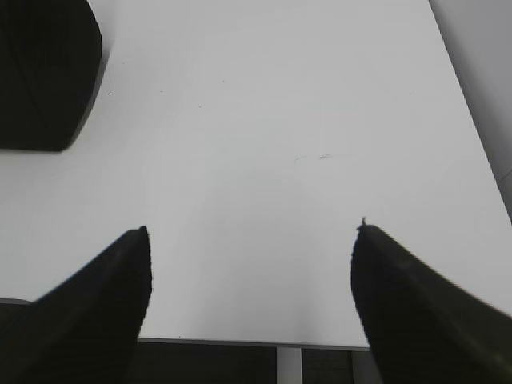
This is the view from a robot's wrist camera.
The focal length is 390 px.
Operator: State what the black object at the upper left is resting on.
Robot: The white surface
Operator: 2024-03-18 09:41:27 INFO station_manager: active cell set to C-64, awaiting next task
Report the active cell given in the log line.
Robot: The active cell is C-64.
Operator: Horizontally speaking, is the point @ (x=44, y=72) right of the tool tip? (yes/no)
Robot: No.
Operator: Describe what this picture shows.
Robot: A mostly bare white surface is seen from above, with a black object at its upper left and two dark gripper fingers reaching in from the bottom corners.
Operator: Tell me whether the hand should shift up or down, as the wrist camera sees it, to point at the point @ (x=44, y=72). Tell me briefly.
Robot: Move up in the image.
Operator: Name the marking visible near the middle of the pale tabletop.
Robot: Small dark scuff marks
